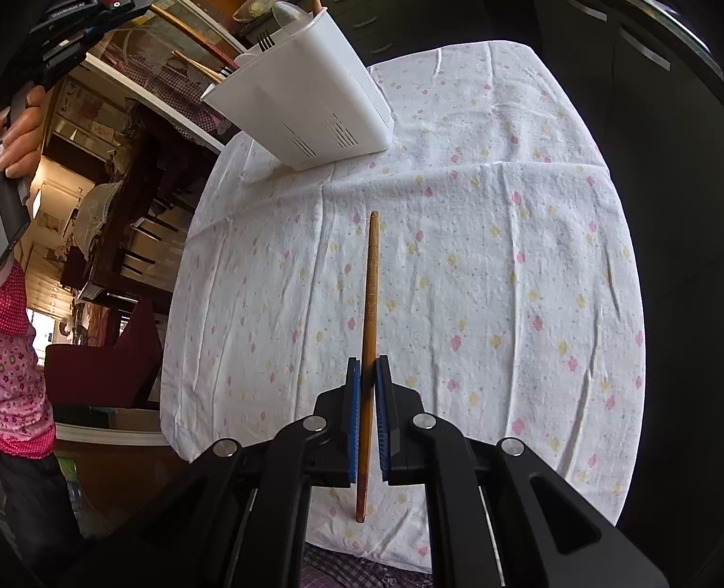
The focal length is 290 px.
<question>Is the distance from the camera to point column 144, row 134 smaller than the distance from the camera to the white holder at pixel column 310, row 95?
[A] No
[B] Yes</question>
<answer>[A] No</answer>
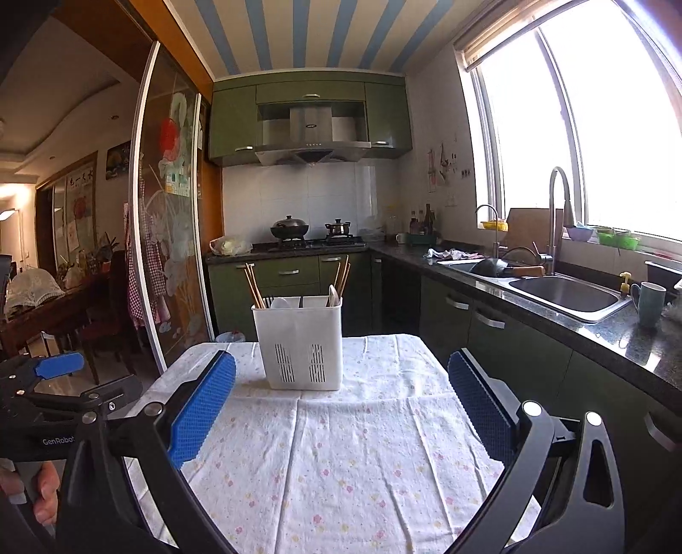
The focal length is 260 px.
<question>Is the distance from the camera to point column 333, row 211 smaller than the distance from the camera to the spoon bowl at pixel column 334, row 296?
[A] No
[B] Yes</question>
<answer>[A] No</answer>
